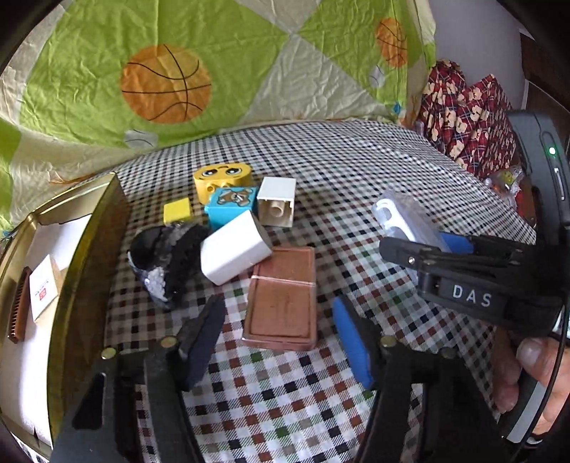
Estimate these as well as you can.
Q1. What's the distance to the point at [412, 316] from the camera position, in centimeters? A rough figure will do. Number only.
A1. 13

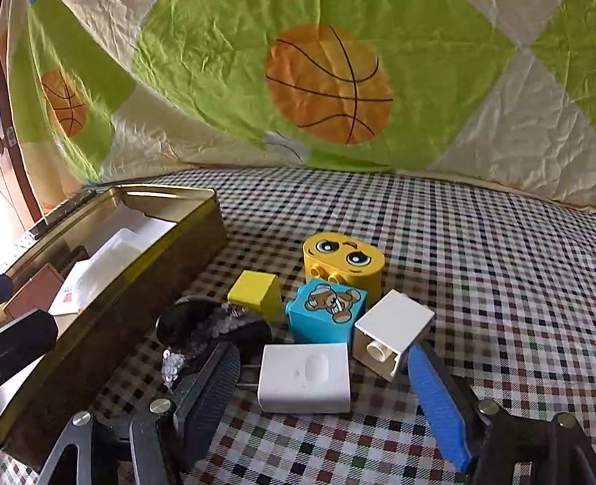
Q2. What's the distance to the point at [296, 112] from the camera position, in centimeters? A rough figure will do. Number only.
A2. 34

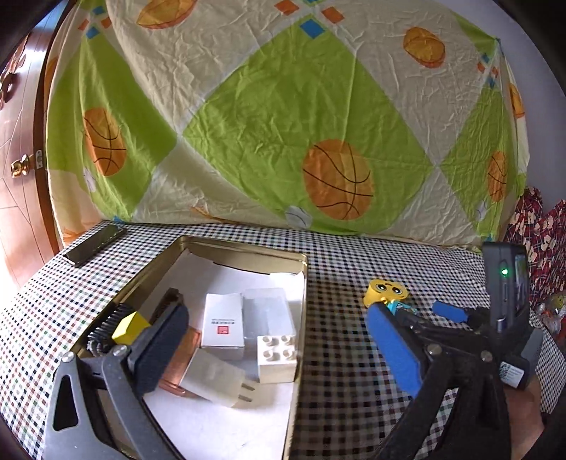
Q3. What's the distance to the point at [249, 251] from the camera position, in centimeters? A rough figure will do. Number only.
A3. 31

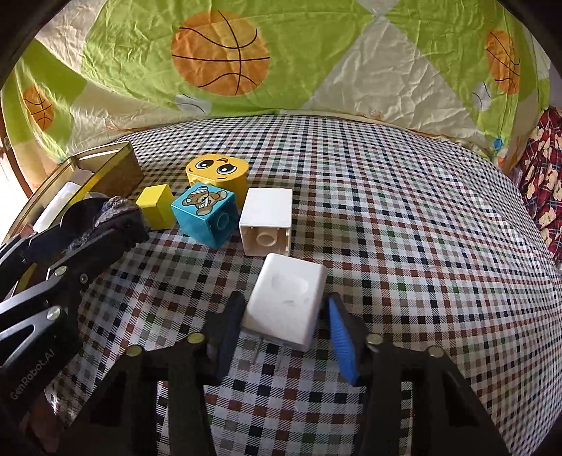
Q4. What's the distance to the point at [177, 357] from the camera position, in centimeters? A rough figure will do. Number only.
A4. 6

